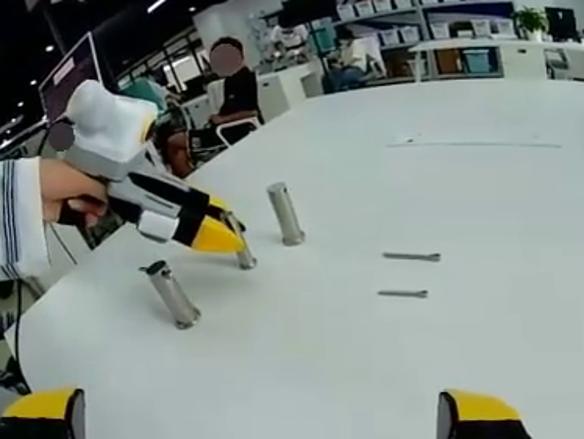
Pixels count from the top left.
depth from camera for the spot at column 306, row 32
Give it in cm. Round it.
402
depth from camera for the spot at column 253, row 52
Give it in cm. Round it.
555
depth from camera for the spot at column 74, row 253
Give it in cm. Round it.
168
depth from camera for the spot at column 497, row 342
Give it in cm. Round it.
18
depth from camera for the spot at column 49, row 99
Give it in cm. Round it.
71
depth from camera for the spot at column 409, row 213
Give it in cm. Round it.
34
